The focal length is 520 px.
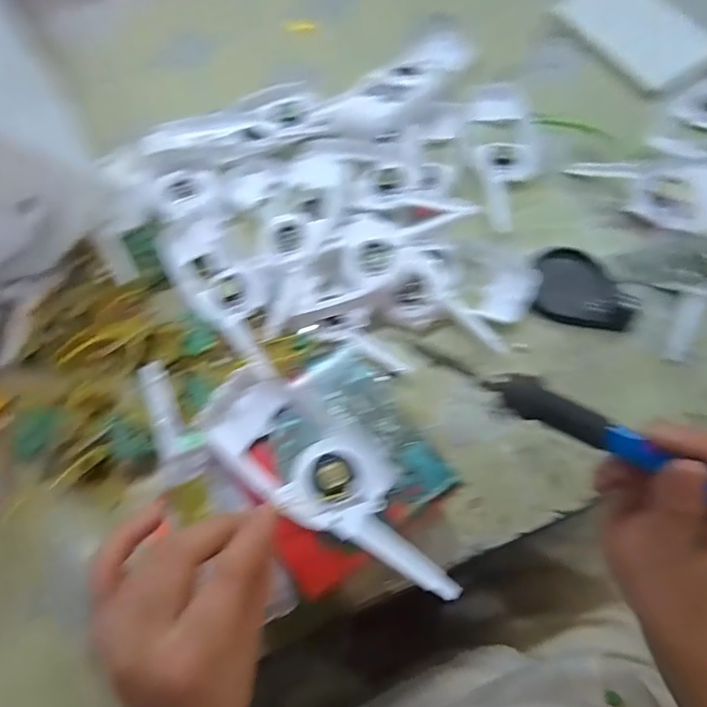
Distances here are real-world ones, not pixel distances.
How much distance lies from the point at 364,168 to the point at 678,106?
0.995 feet

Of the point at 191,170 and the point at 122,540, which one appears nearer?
the point at 122,540

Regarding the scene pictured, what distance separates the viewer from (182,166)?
1.602ft

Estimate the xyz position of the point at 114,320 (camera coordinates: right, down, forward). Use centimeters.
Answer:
(-19.6, -2.5, 42.7)

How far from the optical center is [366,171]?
482 millimetres

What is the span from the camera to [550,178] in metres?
0.50

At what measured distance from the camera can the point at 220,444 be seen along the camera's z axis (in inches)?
11.48

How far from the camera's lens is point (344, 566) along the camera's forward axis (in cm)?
27.9

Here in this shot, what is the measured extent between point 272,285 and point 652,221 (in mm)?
319

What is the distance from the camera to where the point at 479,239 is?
0.47 meters

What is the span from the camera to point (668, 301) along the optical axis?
434mm

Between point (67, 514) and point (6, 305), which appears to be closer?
point (67, 514)

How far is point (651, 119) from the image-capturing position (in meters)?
0.53

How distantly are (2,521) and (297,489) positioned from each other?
25.6cm

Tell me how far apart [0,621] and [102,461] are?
5.15 inches

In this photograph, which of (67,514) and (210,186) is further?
(210,186)

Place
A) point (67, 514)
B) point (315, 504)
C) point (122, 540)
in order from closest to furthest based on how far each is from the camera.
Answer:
point (122, 540)
point (315, 504)
point (67, 514)

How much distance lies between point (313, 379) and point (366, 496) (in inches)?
3.18

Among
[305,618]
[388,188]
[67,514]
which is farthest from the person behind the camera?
[388,188]

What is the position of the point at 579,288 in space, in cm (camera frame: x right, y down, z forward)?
(18.6, -5.1, 44.4)

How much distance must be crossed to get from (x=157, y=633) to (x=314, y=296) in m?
0.28

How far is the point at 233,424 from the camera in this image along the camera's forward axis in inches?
11.80

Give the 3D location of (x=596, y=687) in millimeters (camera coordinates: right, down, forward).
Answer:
(167, 231, 337)
